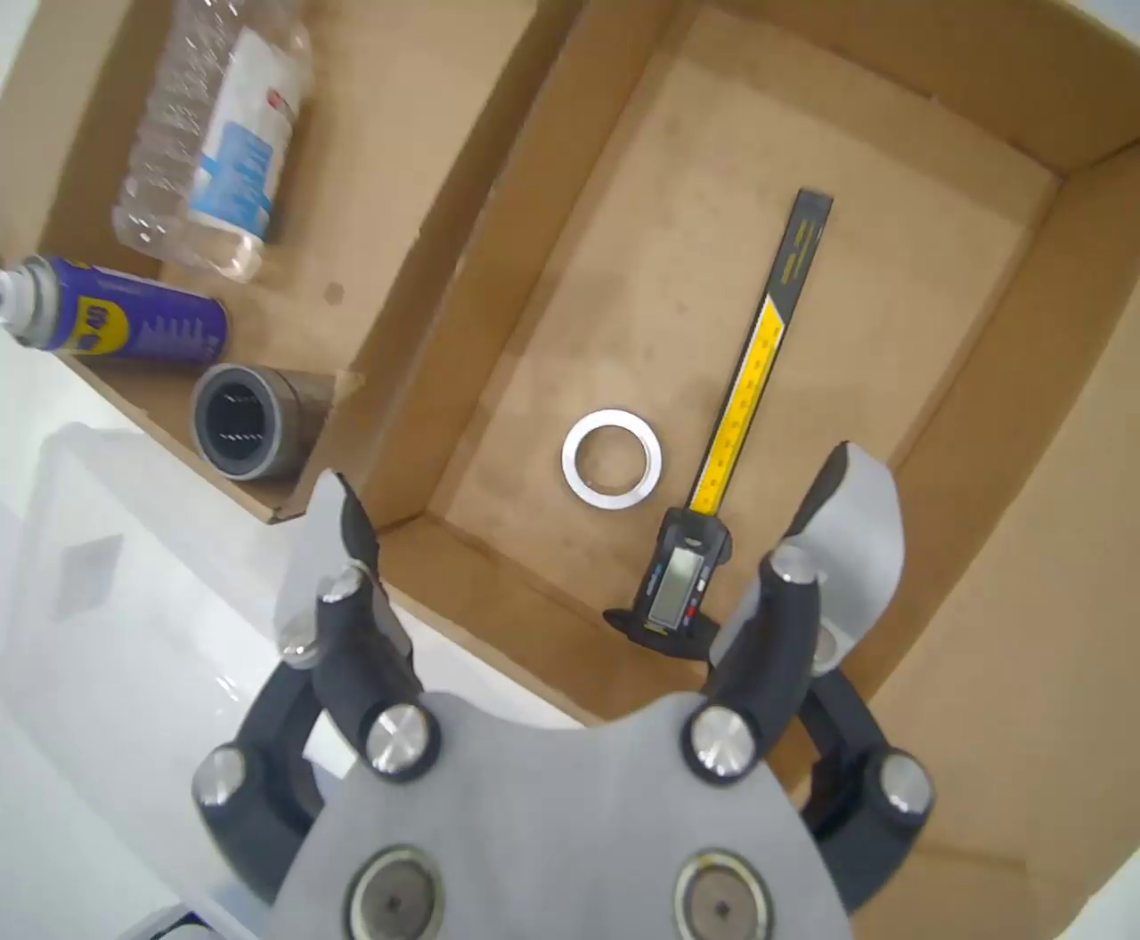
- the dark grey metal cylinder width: 2.3 inches.
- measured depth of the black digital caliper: 8.0 inches.
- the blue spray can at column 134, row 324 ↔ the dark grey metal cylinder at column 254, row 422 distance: 3.6 inches.
